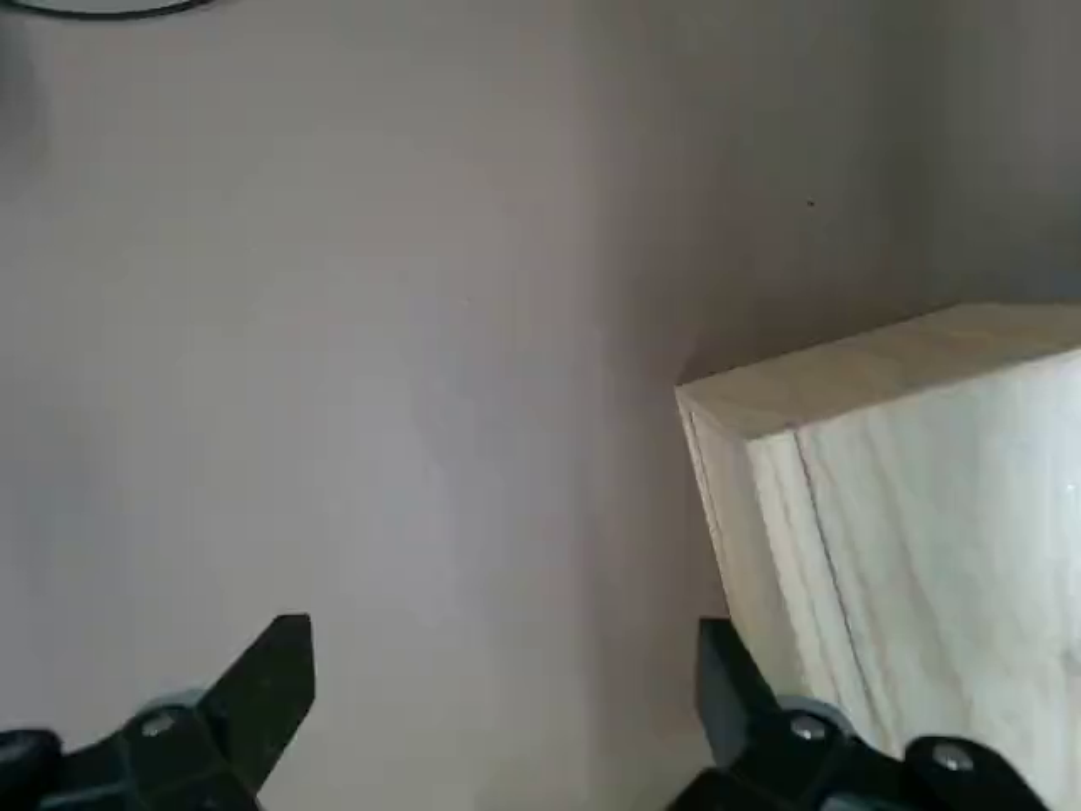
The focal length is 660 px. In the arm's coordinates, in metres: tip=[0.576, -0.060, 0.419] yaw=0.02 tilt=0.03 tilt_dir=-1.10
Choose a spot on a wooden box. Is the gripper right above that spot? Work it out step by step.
Wooden box: pixel (887, 472)
Where the gripper would land: (535, 398)
Gap right in the image ≈ 0.205 m
Gap up in the image ≈ -0.019 m
Image right, in the arm's axes = (cos(yaw), sin(yaw)) = (cos(0.02), sin(0.02)) = (1.000, 0.020)
Image up, in the arm's axes = (-sin(yaw), cos(yaw)) = (-0.020, 1.000)
Move = gap right × image right + gap up × image up = 0.205 × (1.000, 0.020) + (-0.019) × (-0.020, 1.000) = (0.205, -0.015) m
Target = tip + move = (0.576, -0.060) + (0.205, -0.015) = (0.781, -0.075) m
Distance to move = √(0.205² + (-0.015)²) = 0.206 m
Lined up (within 0.02 m)? 0.206 ≥ 0.02, so no
